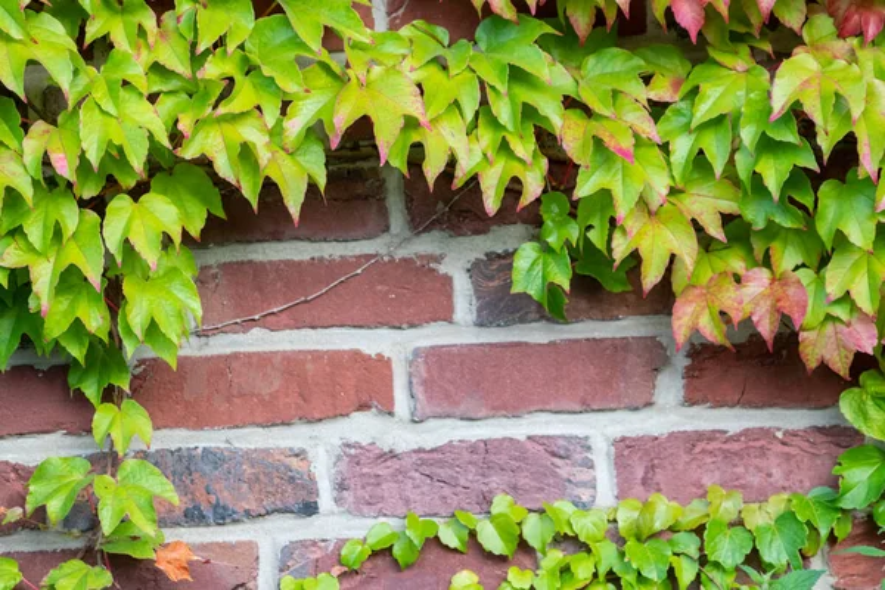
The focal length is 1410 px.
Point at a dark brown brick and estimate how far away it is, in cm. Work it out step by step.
Pixel: (465, 475)
Opposite edges: (335, 484), (592, 466)
Span in pixels = √((592 - 335)² + (484 - 466)²) = 258 px
Physical span ≈ 21.0 cm
Depth = focal length · physical span / span in pixels = 1410 · 21.0 / 258 = 114.8 cm
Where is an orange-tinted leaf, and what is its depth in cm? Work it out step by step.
Pixel: (773, 300)
Opposite edges: (750, 270), (795, 325)
Span in pixels = √((795 - 750)² + (325 - 270)²) = 71 px
Physical span ≈ 5.6 cm
Depth = focal length · physical span / span in pixels = 1410 · 5.6 / 71 = 111.2 cm
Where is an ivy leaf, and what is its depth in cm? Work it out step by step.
Pixel: (379, 105)
Opposite edges: (334, 118), (419, 95)
Span in pixels = √((419 - 334)² + (118 - 95)²) = 88 px
Physical span ≈ 6.6 cm
Depth = focal length · physical span / span in pixels = 1410 · 6.6 / 88 = 105.8 cm
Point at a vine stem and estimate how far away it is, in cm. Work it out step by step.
Pixel: (341, 278)
Opposite edges: (193, 331), (474, 183)
Span in pixels = √((474 - 193)² + (331 - 183)²) = 318 px
Physical span ≈ 25.8 cm
Depth = focal length · physical span / span in pixels = 1410 · 25.8 / 318 = 114.4 cm
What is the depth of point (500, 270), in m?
1.136
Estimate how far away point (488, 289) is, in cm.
113.7
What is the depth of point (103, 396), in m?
1.167
